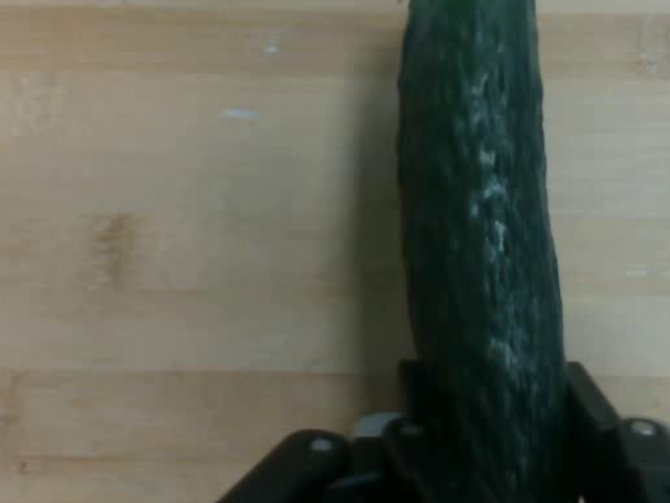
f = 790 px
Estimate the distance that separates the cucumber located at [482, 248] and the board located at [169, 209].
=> 112 mm
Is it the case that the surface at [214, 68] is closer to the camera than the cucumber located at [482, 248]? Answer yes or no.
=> No
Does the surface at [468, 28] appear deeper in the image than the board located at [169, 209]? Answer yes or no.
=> No
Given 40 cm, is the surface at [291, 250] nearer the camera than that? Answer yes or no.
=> Yes
